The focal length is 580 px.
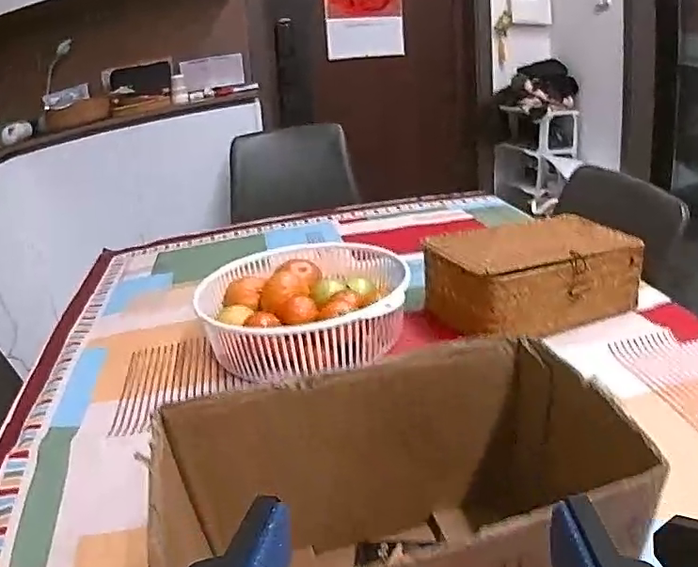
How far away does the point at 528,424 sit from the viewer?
361mm

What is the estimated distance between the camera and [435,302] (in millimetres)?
720

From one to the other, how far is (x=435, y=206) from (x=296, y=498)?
3.094 feet

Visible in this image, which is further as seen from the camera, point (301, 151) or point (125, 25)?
point (125, 25)

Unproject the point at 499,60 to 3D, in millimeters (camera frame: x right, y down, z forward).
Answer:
(615, -973, 2302)

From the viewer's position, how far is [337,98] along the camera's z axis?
2428 mm

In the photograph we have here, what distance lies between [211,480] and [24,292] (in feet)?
5.546

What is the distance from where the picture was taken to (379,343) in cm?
62.8

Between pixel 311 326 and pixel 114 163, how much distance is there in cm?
160.8

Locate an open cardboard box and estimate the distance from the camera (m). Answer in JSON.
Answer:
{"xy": [400, 531], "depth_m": 0.386}

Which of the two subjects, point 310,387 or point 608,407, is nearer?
point 608,407

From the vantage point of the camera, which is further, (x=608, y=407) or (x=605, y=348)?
(x=605, y=348)

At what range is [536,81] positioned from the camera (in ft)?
7.219

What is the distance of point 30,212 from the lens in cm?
183.7

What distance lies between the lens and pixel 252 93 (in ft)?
6.385

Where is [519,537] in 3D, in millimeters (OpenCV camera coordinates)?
(67, 101, 209)

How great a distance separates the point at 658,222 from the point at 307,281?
54.4 cm

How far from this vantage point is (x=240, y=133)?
195.0 cm
